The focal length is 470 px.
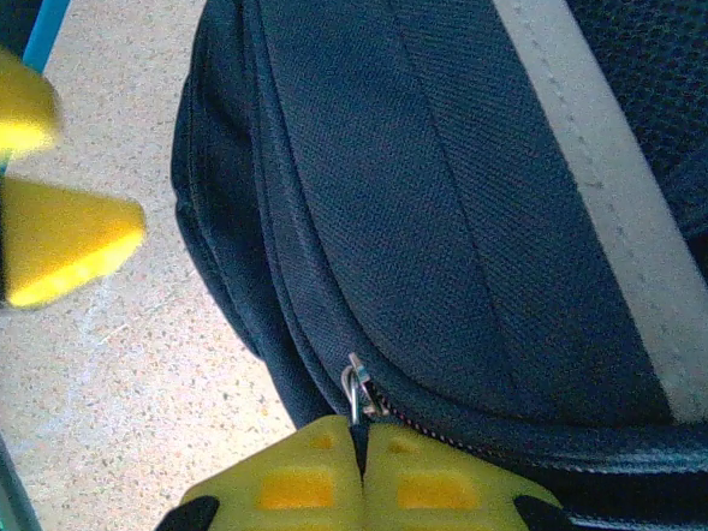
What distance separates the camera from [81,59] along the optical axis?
1.342 ft

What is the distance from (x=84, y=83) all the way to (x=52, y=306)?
189mm

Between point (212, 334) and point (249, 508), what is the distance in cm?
21.8

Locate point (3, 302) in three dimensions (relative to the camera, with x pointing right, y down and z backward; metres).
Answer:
(-0.145, 0.015, -0.193)

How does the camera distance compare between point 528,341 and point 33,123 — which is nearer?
point 528,341

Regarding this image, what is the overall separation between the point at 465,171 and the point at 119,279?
0.301m

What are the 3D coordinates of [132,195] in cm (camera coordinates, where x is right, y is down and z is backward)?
(-15.7, -5.0, -33.4)

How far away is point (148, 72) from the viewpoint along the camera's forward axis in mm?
345

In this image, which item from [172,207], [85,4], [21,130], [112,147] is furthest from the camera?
[85,4]

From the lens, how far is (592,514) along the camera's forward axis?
0.074 meters

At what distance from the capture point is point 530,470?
7.5 cm

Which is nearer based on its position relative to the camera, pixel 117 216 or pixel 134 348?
pixel 117 216

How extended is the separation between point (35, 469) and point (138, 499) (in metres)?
0.133

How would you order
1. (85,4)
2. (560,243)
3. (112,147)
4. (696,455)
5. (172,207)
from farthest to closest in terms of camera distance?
(85,4), (112,147), (172,207), (560,243), (696,455)

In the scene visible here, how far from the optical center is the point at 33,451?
362 millimetres

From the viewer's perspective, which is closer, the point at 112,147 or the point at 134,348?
the point at 134,348

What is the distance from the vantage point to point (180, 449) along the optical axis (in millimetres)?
270

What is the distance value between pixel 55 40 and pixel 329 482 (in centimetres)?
52.7

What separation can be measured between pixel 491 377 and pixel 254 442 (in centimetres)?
18.8

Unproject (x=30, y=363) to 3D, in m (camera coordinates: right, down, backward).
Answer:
(-0.266, 0.080, -0.384)

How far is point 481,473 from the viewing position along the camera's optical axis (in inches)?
2.68

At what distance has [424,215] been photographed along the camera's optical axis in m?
0.096

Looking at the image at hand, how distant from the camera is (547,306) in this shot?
0.266 ft
